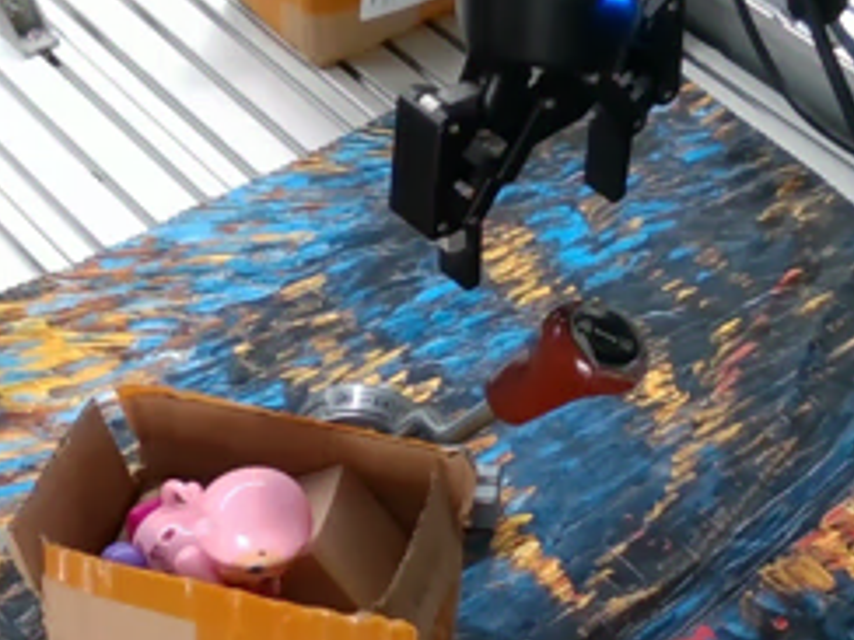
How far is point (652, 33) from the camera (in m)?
0.695
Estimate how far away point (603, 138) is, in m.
0.742
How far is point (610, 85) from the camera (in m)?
0.686
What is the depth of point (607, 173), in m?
0.753
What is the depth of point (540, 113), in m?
0.662
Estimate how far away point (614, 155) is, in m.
0.743
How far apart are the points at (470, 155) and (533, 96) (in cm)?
3.7
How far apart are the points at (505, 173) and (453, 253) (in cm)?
4.5
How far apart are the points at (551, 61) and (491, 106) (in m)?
0.034
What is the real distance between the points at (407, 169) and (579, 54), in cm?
8.7
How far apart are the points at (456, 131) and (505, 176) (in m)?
0.040
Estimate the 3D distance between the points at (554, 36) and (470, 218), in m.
0.091
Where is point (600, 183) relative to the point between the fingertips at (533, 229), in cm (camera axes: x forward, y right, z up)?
1.6, 3.2, 2.5
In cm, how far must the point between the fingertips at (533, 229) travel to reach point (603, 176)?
4.4
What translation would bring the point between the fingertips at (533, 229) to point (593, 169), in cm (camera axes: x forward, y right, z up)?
1.4, 2.8, 3.1
